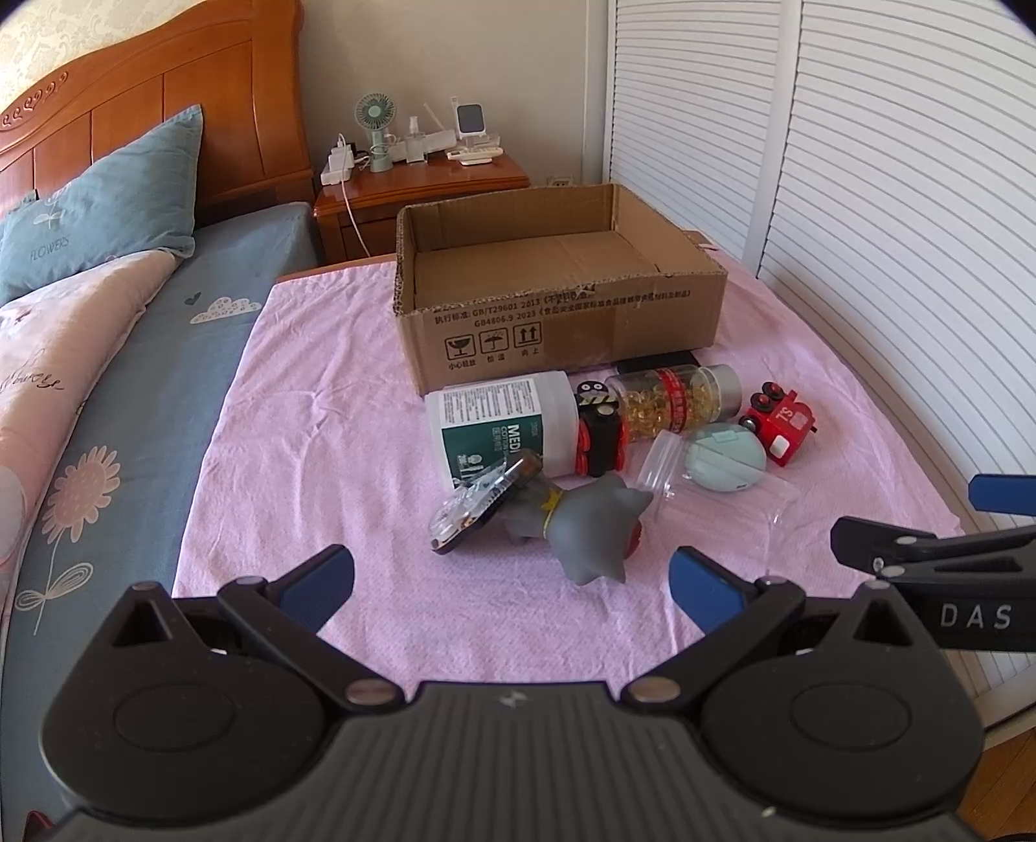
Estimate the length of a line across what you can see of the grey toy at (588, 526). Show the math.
Physical span ≈ 7.0 cm
Edges: (510, 498), (637, 544)
Span in the image = √((637 − 510)² + (544 − 498)²) = 135 px
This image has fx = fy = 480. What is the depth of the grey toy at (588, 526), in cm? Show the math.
Distance from the camera = focal length × physical span / span in the image = 480 × 7.0 / 135 = 24.9 cm
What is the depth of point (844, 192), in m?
0.476
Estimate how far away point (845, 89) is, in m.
0.392
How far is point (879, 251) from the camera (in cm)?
45.0
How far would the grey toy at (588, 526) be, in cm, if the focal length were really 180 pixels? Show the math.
Distance from the camera = focal length × physical span / span in the image = 180 × 7.0 / 135 = 9.3 cm
